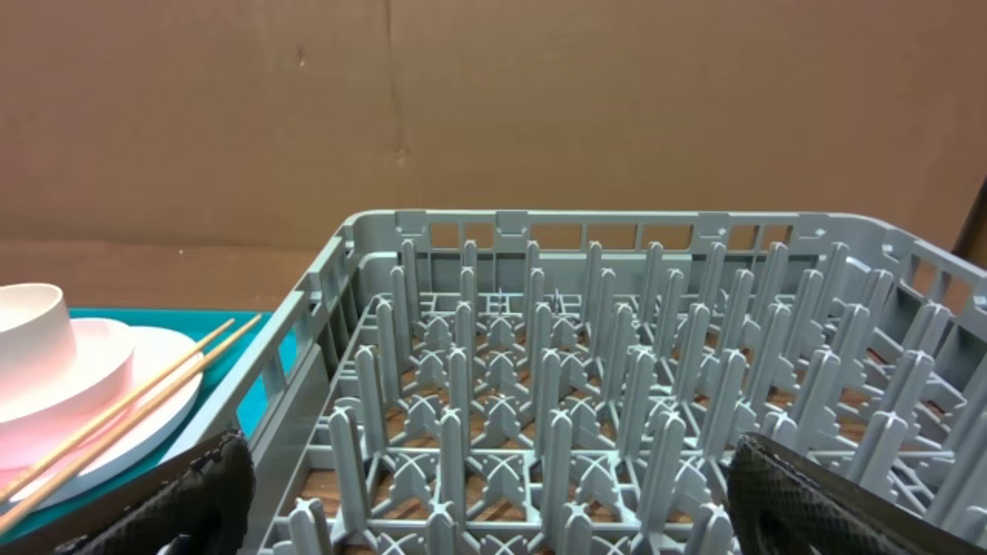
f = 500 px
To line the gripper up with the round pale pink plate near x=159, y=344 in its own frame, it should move 0.265 m to the left and 0.144 m down.
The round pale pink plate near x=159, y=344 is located 0.400 m from the end effector's fingertips.
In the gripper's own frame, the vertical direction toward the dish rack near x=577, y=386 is down.
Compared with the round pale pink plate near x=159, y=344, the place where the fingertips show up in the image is lower.
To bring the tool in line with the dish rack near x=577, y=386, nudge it right.
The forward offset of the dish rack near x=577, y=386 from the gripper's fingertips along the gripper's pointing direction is 0.237 m.
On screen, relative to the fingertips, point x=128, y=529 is lower.
